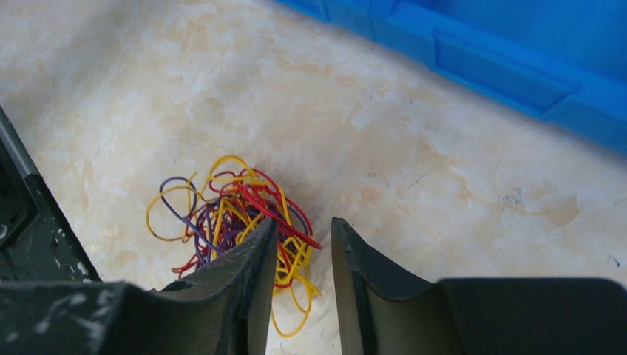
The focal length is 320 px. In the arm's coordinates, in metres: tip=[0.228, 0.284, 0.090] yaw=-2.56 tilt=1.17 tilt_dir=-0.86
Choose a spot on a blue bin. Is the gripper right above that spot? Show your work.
Blue bin: pixel (531, 51)
Where the gripper would land: (339, 239)
Gap right in the picture ~ 0.111 m
Gap up in the picture ~ 0.080 m
Picture right, in the arm's axes = (cos(yaw), sin(yaw)) = (cos(-2.56), sin(-2.56)) = (-0.836, -0.549)
Picture up, in the arm's axes = (-sin(yaw), cos(yaw)) = (0.549, -0.836)
Move = gap right * picture right + gap up * picture up = 0.111 * (-0.836, -0.549) + 0.080 * (0.549, -0.836) = (-0.049, -0.128) m
Goal = tip + move = (0.228, 0.284) + (-0.049, -0.128) = (0.179, 0.156) m
Distance to move = sqrt((-0.049)**2 + (-0.128)**2) = 0.137 m
Lined up (within 0.02 m)? 0.137 >= 0.02, so no
